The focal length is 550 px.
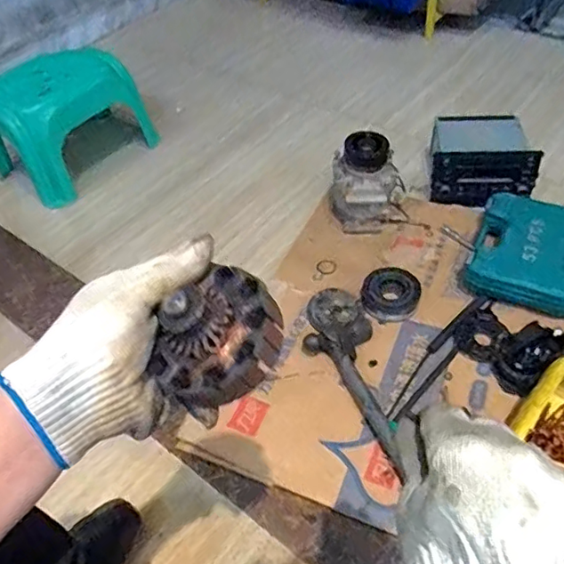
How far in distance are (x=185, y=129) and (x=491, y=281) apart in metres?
0.984

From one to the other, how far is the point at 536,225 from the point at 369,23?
1247 mm

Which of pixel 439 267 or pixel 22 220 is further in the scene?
pixel 22 220

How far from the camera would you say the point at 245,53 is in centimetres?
203.4

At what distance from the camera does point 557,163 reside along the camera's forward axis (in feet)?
4.239

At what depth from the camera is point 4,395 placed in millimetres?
286

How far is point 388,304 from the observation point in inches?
39.66

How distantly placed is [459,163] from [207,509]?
0.853 metres

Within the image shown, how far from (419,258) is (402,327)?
193 mm

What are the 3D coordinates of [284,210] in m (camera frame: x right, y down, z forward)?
(0.005, -0.168, 1.286)

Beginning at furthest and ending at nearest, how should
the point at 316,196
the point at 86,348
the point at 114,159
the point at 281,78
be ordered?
1. the point at 281,78
2. the point at 114,159
3. the point at 316,196
4. the point at 86,348

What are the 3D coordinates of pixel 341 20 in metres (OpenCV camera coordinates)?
(0.218, -0.966, 2.026)

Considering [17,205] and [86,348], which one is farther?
[17,205]

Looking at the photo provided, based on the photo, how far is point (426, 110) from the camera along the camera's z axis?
1519 millimetres

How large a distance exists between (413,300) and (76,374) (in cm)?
79.8

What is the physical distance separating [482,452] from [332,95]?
157.0 centimetres

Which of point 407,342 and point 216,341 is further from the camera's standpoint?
point 407,342

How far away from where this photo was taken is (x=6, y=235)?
4.220ft

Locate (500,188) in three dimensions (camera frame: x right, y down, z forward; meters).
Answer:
(0.471, -0.203, 1.186)

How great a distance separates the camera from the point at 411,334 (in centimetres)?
97.3

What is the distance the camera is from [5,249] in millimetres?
1289

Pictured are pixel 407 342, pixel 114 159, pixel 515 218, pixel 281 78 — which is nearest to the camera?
pixel 407 342

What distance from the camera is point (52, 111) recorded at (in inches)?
51.74
